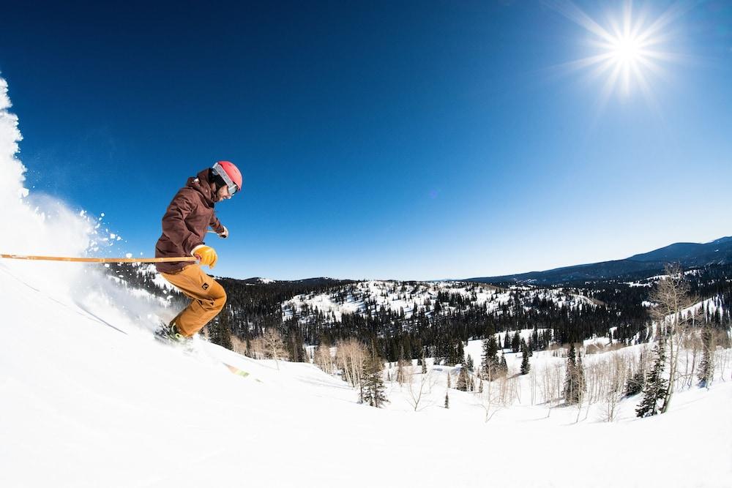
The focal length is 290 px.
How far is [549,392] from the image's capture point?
6544 centimetres

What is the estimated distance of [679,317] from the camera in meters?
18.4

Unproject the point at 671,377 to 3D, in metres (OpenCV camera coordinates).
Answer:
(20.32, 8.91, 19.34)

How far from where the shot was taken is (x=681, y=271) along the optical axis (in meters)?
19.6

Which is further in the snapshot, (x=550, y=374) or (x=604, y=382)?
(x=550, y=374)

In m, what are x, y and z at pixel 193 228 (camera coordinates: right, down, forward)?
(-3.15, -0.28, 5.32)

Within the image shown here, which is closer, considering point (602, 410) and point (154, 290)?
point (602, 410)

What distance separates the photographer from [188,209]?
499 cm

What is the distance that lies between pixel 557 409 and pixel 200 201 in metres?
70.4

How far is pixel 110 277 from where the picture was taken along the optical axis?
14.0 m

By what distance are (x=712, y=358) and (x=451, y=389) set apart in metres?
47.9

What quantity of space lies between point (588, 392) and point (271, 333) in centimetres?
6399

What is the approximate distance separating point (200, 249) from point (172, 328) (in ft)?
8.00

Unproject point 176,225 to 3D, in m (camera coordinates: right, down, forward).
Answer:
(-3.25, -0.31, 4.97)

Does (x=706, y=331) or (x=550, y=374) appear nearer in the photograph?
(x=706, y=331)

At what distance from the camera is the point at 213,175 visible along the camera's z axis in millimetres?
5414

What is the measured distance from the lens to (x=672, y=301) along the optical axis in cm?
1762

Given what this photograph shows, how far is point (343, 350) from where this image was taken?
57.2 m

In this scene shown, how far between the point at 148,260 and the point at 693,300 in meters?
26.4

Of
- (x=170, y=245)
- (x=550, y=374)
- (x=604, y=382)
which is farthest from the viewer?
(x=550, y=374)

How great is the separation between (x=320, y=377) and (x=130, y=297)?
42.9 meters

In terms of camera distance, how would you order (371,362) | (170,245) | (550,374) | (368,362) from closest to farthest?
(170,245)
(368,362)
(371,362)
(550,374)

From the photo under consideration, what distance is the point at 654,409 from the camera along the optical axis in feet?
88.6
